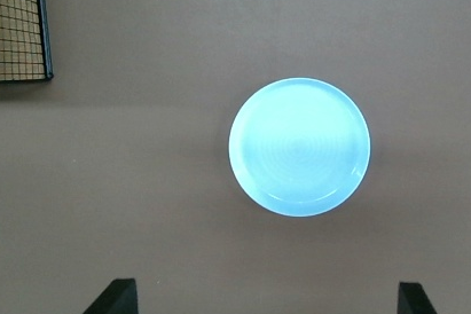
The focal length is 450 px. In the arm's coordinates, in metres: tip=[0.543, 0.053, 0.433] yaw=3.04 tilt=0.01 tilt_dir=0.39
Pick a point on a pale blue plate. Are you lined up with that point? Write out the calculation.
Pale blue plate: at (300, 138)
Where the gripper would land: (293, 136)
Error right in the image ≈ 0.009 m
Error up in the image ≈ -0.002 m
Image right, in the arm's axes = (cos(yaw), sin(yaw)) = (cos(3.04), sin(3.04)) = (-0.995, 0.101)
Image up, in the arm's axes = (-sin(yaw), cos(yaw)) = (-0.101, -0.995)
Move = error right * image right + error up * image up = 0.009 * (-0.995, 0.101) + (-0.002) * (-0.101, -0.995) = (-0.009, 0.003) m
Target = tip + move = (0.543, 0.053) + (-0.009, 0.003) = (0.534, 0.056) m
Length of the move = sqrt((-0.009)^2 + 0.003^2) = 0.009 m
Lined up (within 0.02 m)? 0.009 < 0.02, so yes
